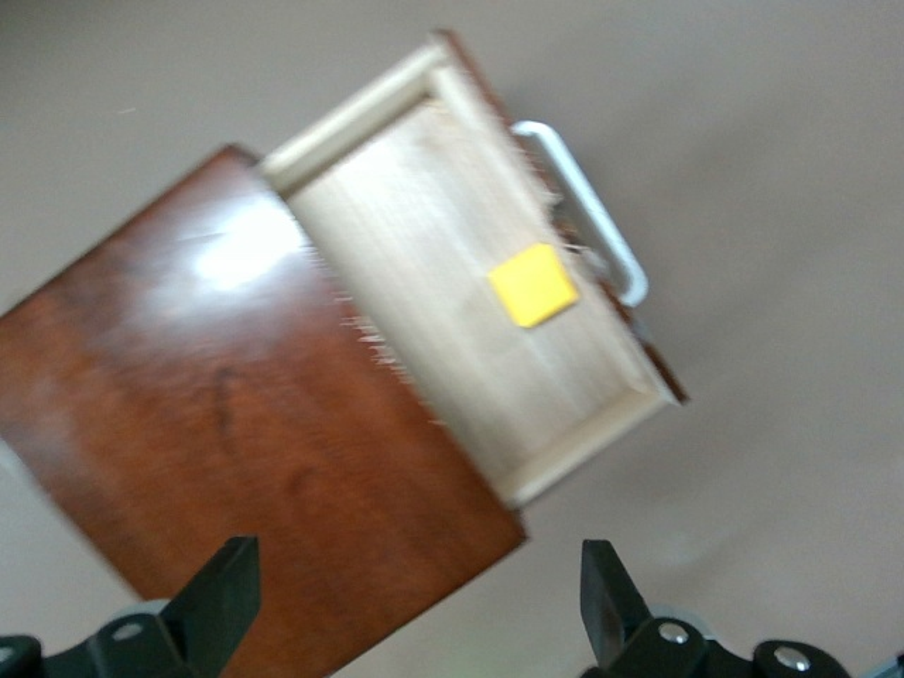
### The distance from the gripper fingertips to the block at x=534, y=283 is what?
roughly 0.295 m

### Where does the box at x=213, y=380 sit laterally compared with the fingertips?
left 0.155 m

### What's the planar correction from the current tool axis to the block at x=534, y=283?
right 0.071 m / up 0.087 m

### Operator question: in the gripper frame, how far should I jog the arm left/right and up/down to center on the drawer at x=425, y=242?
left 0.016 m / up 0.122 m

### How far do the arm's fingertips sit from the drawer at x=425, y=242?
roughly 0.327 m

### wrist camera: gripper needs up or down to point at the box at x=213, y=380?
up

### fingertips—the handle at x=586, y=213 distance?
roughly 0.343 m

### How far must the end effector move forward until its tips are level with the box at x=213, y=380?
roughly 0.210 m

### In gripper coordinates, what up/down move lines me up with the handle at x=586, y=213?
up 0.143 m

